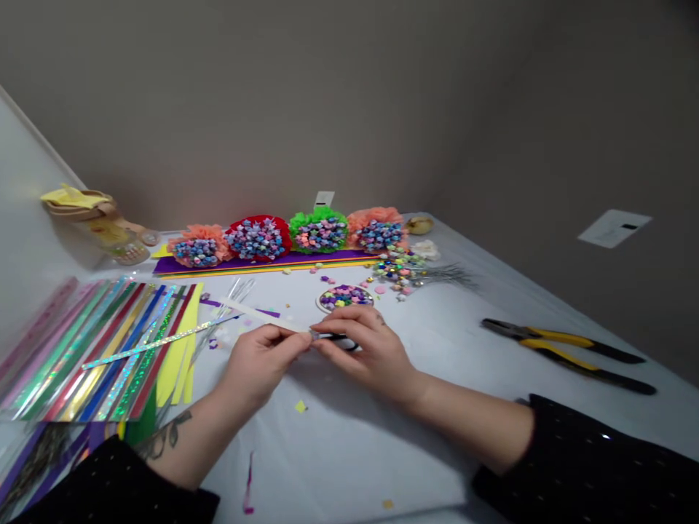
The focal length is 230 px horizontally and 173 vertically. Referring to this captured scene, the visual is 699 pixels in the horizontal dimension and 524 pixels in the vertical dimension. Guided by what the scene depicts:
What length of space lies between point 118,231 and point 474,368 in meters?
0.619

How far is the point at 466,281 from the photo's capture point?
19.00 inches

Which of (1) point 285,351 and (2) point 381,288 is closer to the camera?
(1) point 285,351

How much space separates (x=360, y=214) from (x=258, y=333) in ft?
1.166

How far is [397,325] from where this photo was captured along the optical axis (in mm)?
380

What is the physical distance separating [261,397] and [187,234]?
34.4 centimetres

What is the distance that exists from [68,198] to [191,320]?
0.321 meters

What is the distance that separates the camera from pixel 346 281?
1.403 ft

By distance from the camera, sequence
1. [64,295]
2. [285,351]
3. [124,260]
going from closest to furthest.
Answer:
[285,351] → [64,295] → [124,260]

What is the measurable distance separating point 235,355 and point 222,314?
0.471 ft

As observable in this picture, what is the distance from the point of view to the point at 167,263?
14.79 inches

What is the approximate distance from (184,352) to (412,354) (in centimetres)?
31.4

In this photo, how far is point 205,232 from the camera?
0.357 meters

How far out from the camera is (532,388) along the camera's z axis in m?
0.339

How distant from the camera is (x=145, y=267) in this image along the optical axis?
35.4cm

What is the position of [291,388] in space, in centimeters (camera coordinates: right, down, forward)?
(-7.0, 20.5, 26.8)

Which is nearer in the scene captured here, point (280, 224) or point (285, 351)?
point (285, 351)

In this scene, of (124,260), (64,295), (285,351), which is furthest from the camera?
(124,260)

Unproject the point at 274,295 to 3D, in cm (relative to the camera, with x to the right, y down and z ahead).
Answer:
(-12.7, 7.7, 37.5)

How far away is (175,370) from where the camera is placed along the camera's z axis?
0.807 ft

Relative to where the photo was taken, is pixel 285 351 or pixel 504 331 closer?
pixel 285 351

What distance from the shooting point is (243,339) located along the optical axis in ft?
0.728

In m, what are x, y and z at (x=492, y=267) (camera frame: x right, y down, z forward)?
(0.257, 0.014, 0.537)
